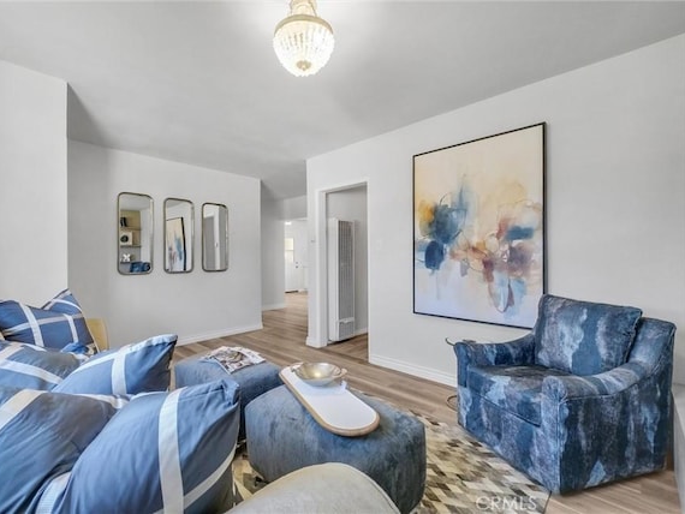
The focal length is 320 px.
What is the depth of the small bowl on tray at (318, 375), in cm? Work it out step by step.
Opposite edges: (290, 370), (346, 370)
Physical size ~ 30.4 cm
Apparent size = 346 - 290 = 56 px
Distance from the camera = focal length * physical size / apparent size = 320 * 30.4 / 56 = 173.7 cm
